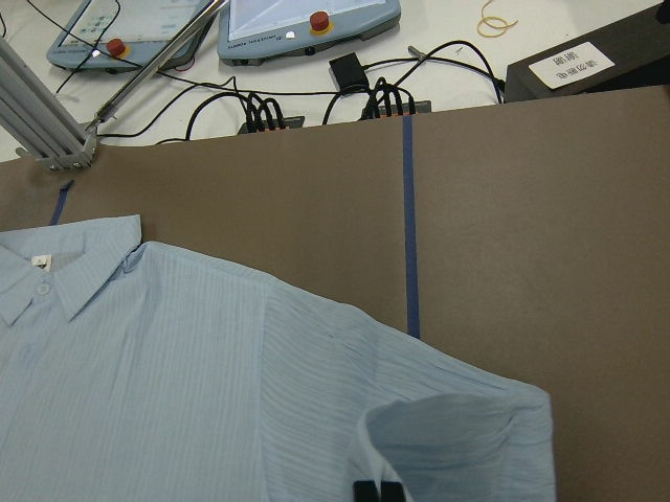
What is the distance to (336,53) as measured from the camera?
760mm

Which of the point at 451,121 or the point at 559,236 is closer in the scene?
the point at 559,236

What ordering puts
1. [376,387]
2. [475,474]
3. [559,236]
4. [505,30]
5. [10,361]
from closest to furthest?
[475,474], [376,387], [559,236], [10,361], [505,30]

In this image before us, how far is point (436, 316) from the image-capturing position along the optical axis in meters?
0.404

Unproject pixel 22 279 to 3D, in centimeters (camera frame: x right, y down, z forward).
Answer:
(-33.0, 3.2, 50.8)

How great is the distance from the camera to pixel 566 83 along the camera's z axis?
21.72 inches

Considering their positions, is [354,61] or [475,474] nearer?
[475,474]

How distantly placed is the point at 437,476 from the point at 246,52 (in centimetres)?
68.2

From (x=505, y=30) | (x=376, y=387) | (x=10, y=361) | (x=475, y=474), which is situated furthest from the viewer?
(x=505, y=30)

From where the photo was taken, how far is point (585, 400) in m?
0.348

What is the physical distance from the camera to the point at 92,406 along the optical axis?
419 millimetres

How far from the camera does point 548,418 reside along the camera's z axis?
1.047 feet

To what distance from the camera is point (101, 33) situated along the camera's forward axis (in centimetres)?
87.4

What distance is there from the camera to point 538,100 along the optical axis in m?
0.500

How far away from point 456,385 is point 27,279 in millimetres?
444

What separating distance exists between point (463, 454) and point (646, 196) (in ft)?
0.937

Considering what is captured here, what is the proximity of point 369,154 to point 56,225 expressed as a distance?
0.360 metres

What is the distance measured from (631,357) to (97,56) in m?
0.898

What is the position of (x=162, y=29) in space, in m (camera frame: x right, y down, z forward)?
(-0.302, -0.383, 0.841)

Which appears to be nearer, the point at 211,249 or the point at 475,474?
the point at 475,474

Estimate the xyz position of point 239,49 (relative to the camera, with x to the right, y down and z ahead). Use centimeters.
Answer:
(-15.4, -31.8, 77.0)

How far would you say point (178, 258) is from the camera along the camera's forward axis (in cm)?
48.5

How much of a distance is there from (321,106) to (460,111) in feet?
0.834
